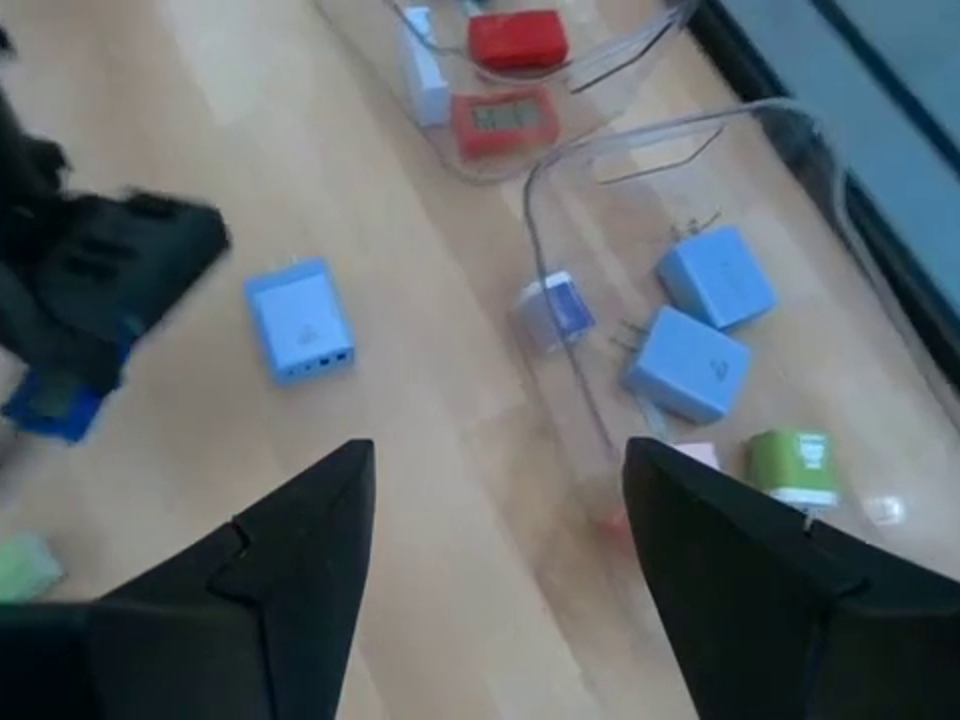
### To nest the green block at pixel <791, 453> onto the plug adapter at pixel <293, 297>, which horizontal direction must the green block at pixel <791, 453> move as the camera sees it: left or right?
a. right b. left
b. left

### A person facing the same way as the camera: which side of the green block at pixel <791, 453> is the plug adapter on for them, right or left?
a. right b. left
b. left

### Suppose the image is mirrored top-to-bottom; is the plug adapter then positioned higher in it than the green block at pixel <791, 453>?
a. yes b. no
b. no

